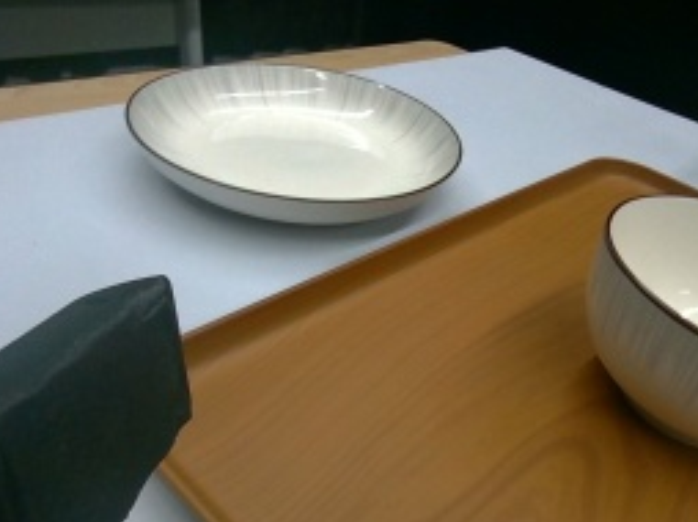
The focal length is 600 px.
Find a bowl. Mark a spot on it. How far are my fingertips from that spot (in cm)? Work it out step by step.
Where the fingertips would meet: pixel (463, 301), depth ≈ 10.8 cm
Bowl: pixel (300, 144), depth ≈ 36.8 cm
Ahead = object depth - fingertip depth = 36.8 - 10.8 = 26.0 cm
Right of the fingertips ≈ -8.9 cm
Down from the fingertips ≈ -10.8 cm
Distance = sqrt(ahead^2 + right^2 + down^2) = sqrt(26.0^2 + (-8.9)^2 + (-10.8)^2) = 29.5 cm
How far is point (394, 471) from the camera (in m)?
0.196
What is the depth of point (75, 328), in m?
0.065
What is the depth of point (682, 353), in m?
0.183
